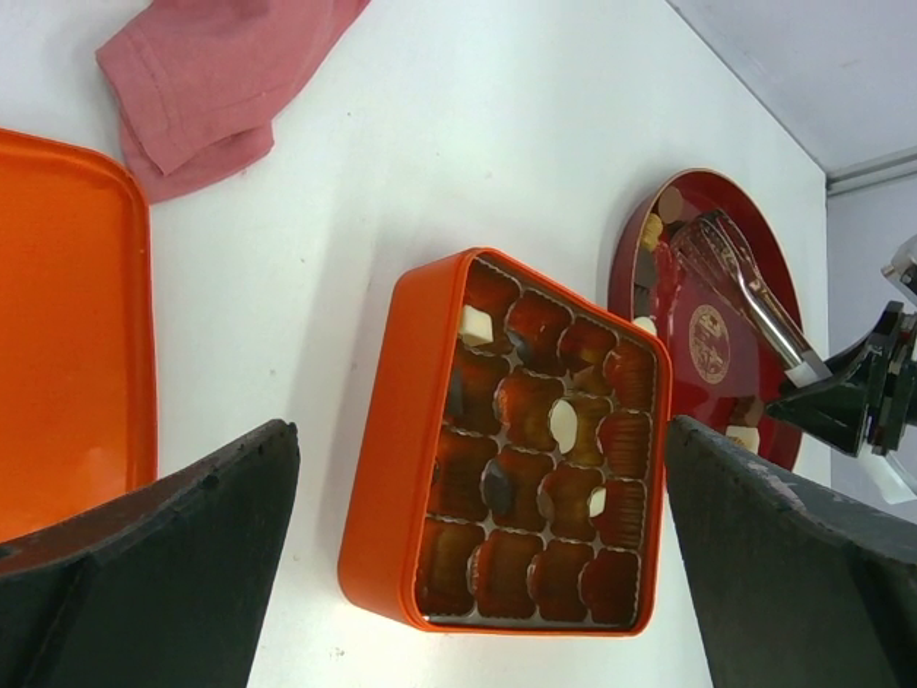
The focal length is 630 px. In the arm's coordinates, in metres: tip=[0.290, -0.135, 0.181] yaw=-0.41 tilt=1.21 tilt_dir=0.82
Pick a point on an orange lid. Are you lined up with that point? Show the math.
Orange lid: at (6, 354)
Where the gripper would land if it went straight down: (223, 453)
Gap right in the picture: about -0.081 m
Gap up in the picture: about 0.033 m
Picture right, in the arm's axes = (cos(yaw), sin(yaw)) = (cos(-0.41), sin(-0.41)) = (0.917, -0.399)
Picture up, in the arm's axes = (-sin(yaw), cos(yaw)) = (0.399, 0.917)
Move = gap right * picture right + gap up * picture up = -0.081 * (0.917, -0.399) + 0.033 * (0.399, 0.917) = (-0.061, 0.063) m
New position = tip + move = (0.290, -0.135) + (-0.061, 0.063) = (0.229, -0.072) m
Distance to move = sqrt((-0.061)^2 + 0.063^2) = 0.088 m
Lined up (within 0.02 m)? 0.088 >= 0.02, so no
